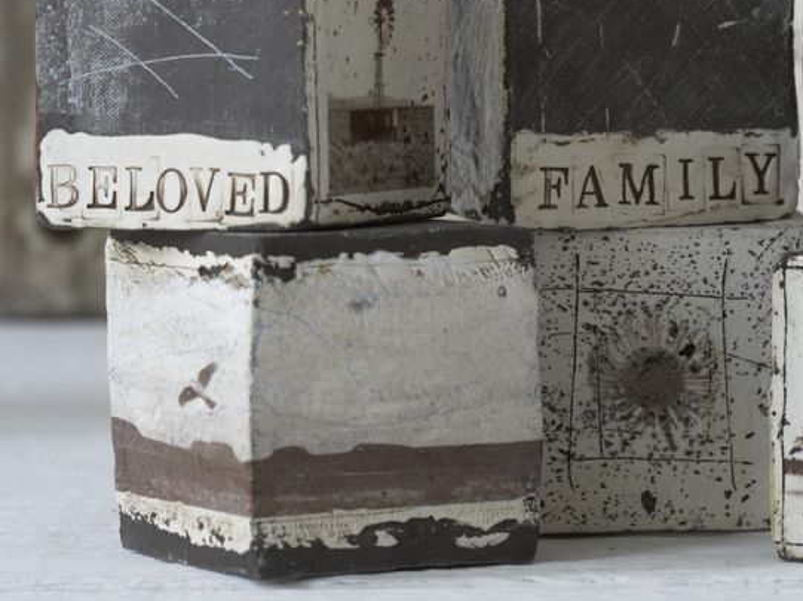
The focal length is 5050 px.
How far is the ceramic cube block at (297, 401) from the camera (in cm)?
127.7
